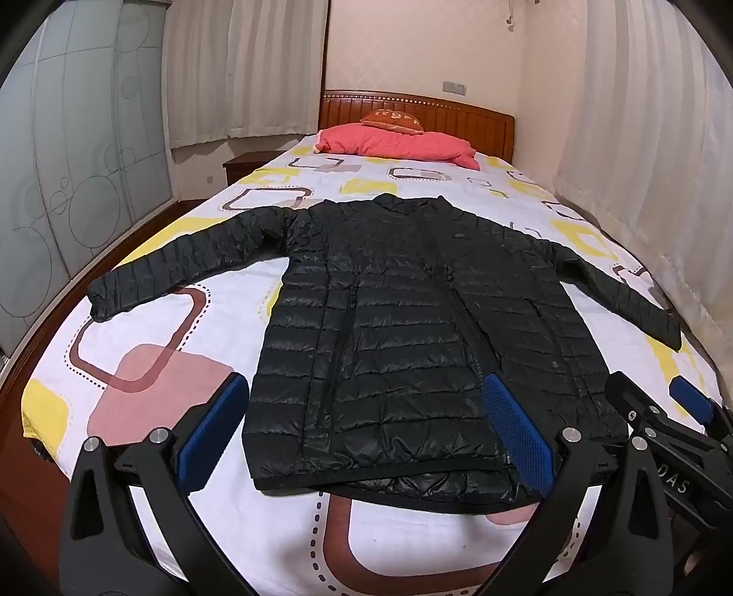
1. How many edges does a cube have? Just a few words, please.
Twelve edges
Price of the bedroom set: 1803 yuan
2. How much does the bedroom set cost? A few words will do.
1803 yuan
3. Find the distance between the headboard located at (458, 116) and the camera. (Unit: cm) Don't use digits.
One hundred fifty-five centimetres
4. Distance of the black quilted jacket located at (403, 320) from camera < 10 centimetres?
No
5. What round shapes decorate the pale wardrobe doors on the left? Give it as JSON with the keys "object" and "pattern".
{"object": "wardrobe doors", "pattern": "circles"}
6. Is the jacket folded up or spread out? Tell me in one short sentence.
The jacket is spread out flat with its sleeves stretched to the sides.
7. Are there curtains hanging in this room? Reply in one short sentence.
Yes, there are pale curtains hanging in the room.
